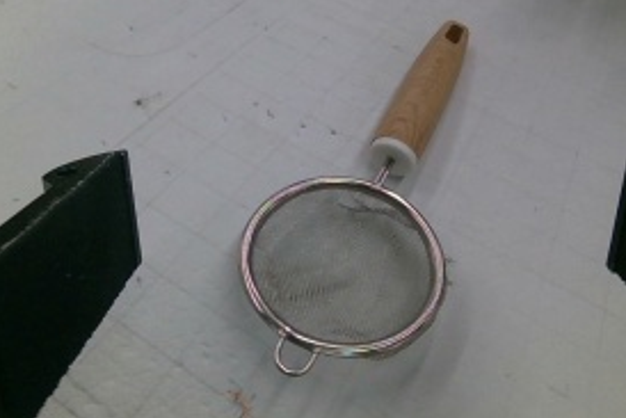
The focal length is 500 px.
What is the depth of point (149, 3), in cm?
28.0
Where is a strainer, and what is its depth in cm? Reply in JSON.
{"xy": [343, 261], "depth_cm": 18.4}
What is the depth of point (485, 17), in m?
0.32
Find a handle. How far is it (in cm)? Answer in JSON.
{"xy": [407, 129], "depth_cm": 21.0}
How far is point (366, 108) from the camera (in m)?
0.24
